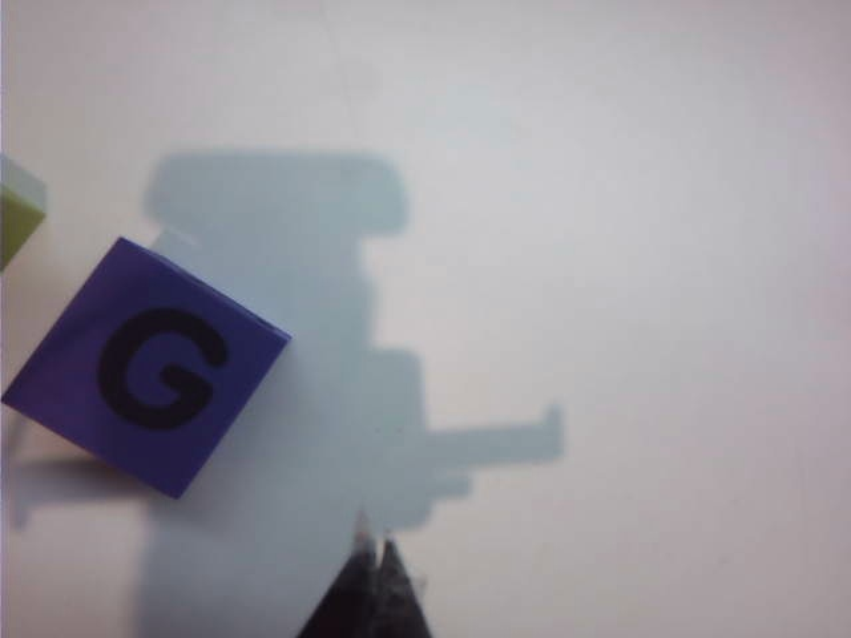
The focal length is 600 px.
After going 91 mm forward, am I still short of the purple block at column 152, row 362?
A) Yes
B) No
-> B
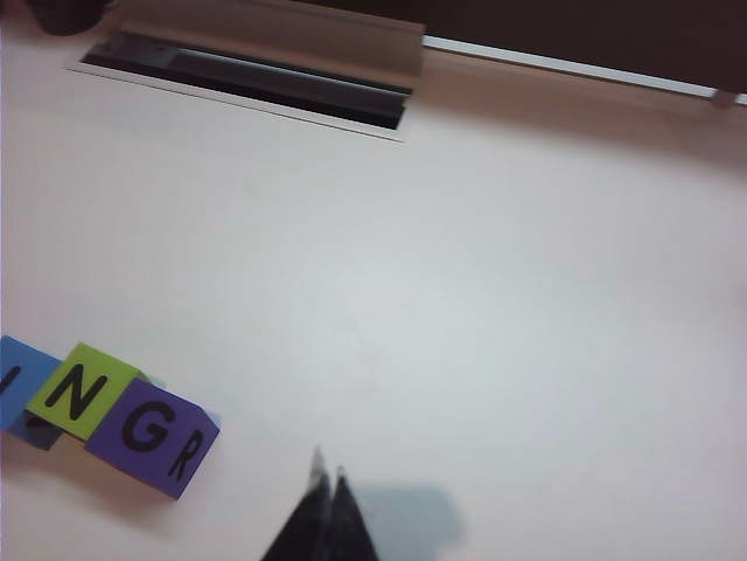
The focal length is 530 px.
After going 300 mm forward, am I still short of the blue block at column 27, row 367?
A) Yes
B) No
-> B
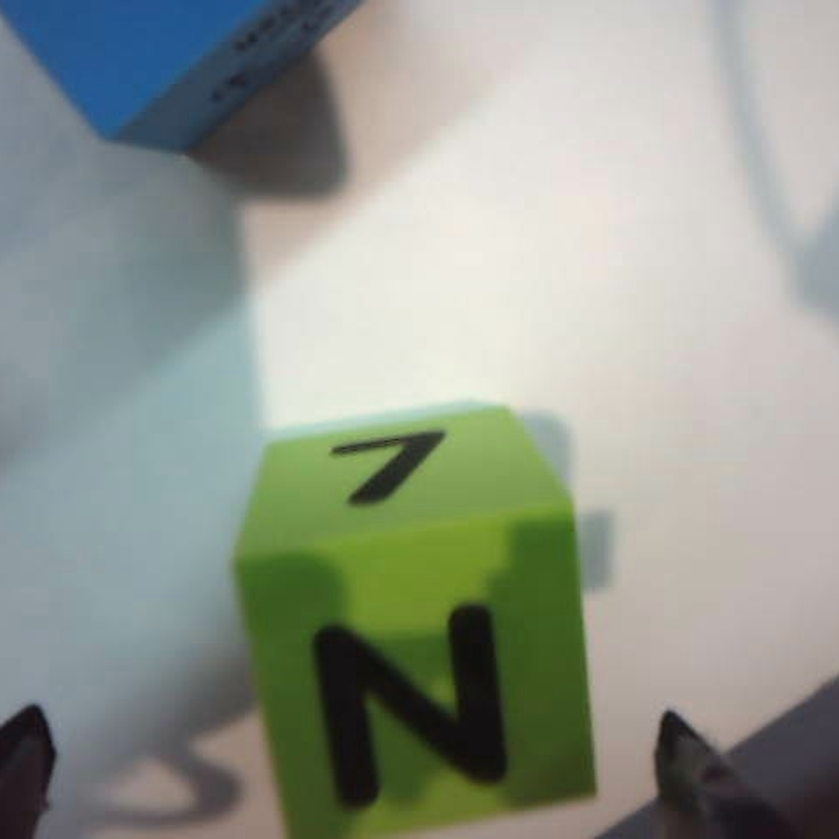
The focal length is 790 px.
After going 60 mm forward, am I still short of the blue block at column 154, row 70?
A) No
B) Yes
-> A
